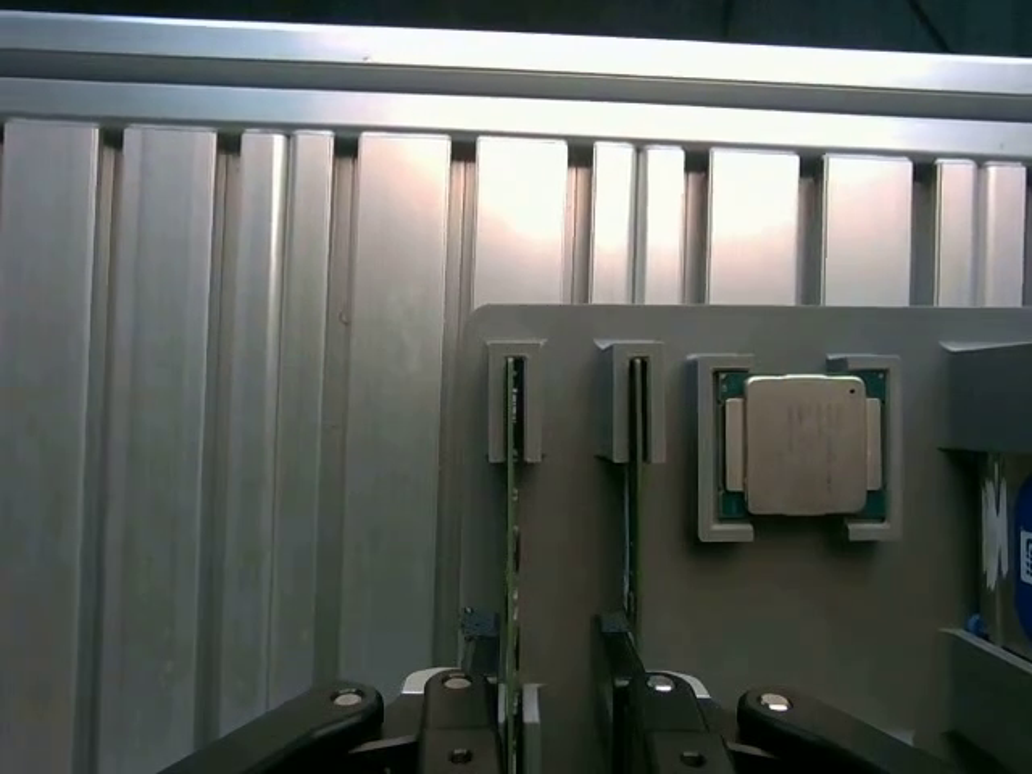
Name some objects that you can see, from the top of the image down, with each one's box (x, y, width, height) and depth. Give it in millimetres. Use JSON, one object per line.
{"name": "gray plastic holder", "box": [597, 340, 69, 124], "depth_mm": 186}
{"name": "gray plastic holder", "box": [487, 340, 56, 123], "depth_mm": 185}
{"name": "gray plastic holder", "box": [943, 342, 89, 111], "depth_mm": 192}
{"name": "gray plastic holder", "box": [687, 355, 68, 187], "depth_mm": 198}
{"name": "gray plastic holder", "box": [827, 355, 78, 187], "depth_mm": 197}
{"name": "green RAM stick", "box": [624, 358, 23, 276], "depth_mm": 179}
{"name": "silver computer processor", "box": [745, 376, 124, 140], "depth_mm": 194}
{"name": "blue round object", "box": [1013, 477, 19, 163], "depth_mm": 186}
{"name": "blue round object", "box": [964, 613, 24, 26], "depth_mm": 205}

